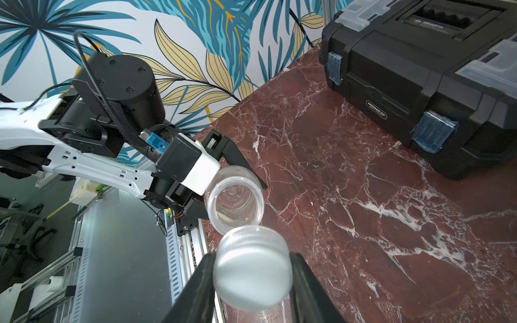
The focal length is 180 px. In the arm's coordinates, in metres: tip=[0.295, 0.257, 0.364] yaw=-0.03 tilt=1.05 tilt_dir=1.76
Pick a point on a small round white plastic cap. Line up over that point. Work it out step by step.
Small round white plastic cap: at (252, 266)
Going straight down, the gripper lands at: (255, 262)
Error right in the image ~ 0.005 m
Error up in the image ~ -0.003 m
Image right, in the arm's axes = (cos(yaw), sin(yaw)) = (cos(-0.03), sin(-0.03)) = (1.000, -0.030)
Image up, in the arm's axes = (-sin(yaw), cos(yaw)) = (0.030, 1.000)
Move = error right * image right + error up * image up = 0.005 * (1.000, -0.030) + (-0.003) * (0.030, 1.000) = (0.005, -0.003) m
Goal = tip + move = (0.295, 0.257) + (0.005, -0.003) = (0.300, 0.254) m
Distance to move = sqrt(0.005**2 + (-0.003)**2) = 0.006 m
Lined up already (within 0.02 m)? 0.006 < 0.02, so yes
